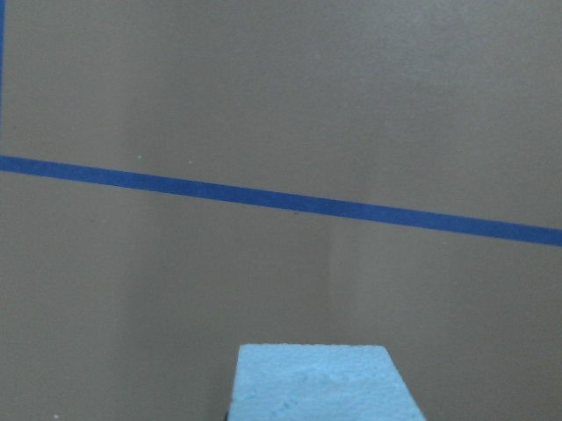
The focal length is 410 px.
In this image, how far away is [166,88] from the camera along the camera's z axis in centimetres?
24.9

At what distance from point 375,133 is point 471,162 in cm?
5.9

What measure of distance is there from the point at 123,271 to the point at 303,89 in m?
0.161

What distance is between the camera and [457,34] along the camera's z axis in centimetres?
23.4

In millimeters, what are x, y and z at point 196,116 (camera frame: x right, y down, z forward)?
(-52, -57, 249)

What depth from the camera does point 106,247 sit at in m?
0.260

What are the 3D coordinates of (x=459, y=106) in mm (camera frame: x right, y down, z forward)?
(105, -60, 237)

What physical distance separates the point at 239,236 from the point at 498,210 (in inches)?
6.16

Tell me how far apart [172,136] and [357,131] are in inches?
4.47

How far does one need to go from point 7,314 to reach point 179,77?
7.64 inches

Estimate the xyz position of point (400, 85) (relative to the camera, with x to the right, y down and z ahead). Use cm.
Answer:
(7.0, -7.3, 23.9)

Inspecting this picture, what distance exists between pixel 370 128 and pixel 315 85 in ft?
0.136

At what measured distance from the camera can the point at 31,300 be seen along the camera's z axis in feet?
0.874

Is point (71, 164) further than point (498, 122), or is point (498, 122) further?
point (71, 164)

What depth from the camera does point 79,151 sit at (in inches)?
10.10

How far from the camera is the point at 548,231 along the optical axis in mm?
238

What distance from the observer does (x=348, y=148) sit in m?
0.244

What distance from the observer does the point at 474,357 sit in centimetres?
24.7

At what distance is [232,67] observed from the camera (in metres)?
0.245

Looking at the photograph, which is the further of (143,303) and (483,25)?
(143,303)
